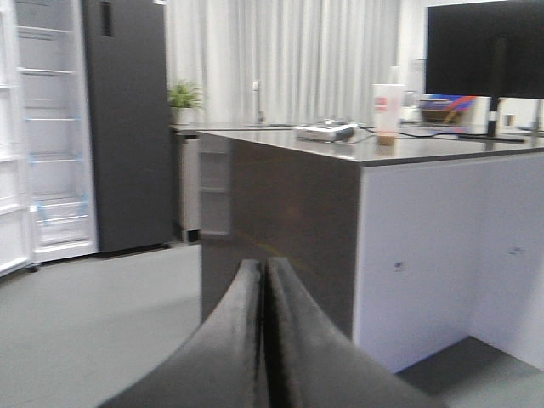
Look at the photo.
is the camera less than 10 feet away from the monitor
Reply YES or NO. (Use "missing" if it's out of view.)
YES.

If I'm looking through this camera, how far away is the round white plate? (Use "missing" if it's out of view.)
missing

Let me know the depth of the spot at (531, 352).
5.8 feet.

